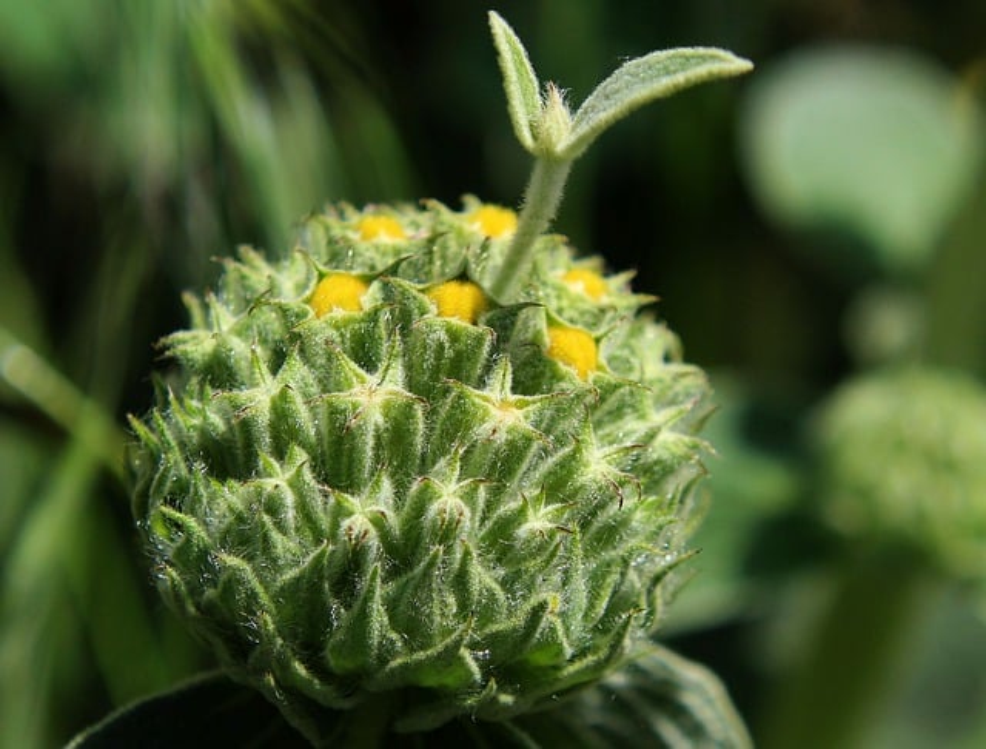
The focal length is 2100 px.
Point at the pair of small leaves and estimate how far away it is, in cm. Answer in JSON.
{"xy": [604, 100], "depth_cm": 14.9}
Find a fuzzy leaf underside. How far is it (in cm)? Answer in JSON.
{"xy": [646, 88], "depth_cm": 14.6}
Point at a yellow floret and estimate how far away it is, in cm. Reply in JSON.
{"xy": [459, 299], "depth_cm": 16.2}
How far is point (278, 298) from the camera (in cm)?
16.6
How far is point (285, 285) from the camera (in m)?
0.168
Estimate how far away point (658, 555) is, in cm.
16.2
